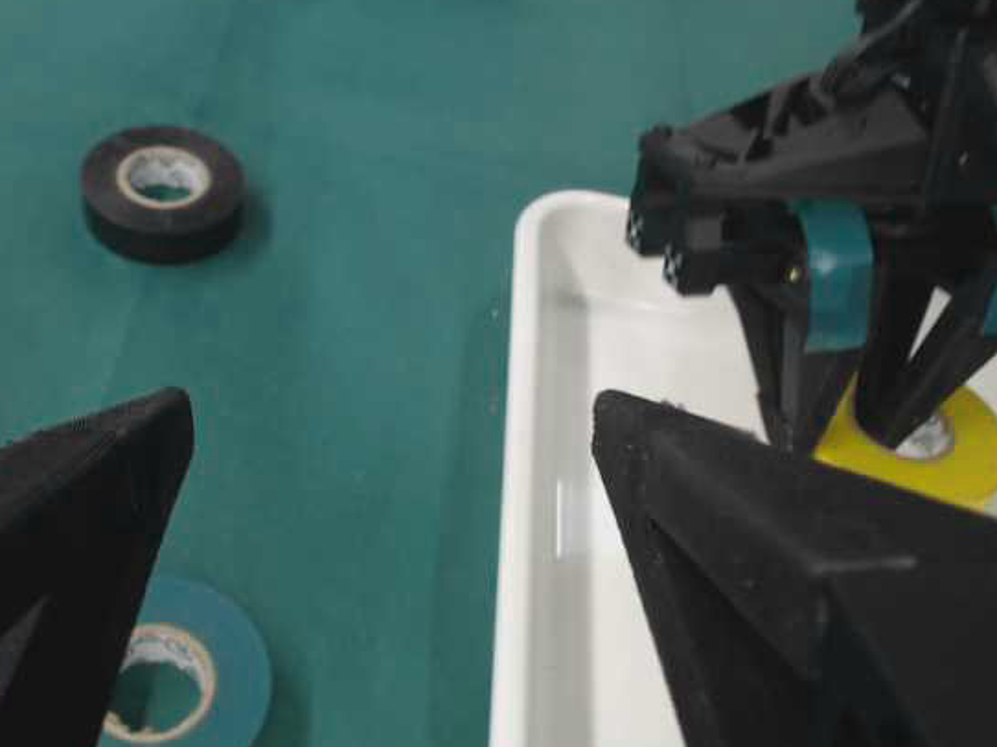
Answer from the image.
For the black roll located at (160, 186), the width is 2.5 inches.
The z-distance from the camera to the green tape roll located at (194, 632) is 14.2 inches.
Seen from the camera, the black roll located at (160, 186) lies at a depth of 19.6 inches.
